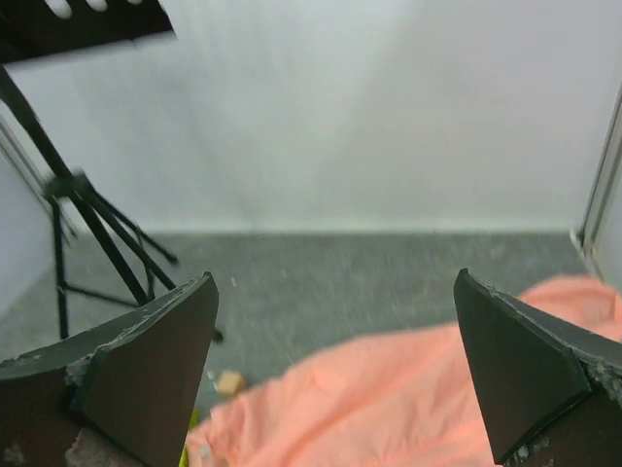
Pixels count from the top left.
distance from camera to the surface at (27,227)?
~0.993 metres.
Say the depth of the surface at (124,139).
~0.886 metres.
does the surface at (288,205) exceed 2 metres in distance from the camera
No.
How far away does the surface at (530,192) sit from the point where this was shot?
~0.749 metres.
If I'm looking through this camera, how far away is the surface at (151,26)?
~0.523 metres.
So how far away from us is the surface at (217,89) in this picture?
~0.769 metres.
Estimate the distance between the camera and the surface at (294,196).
~0.876 metres.
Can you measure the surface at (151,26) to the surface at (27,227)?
~0.690 metres.
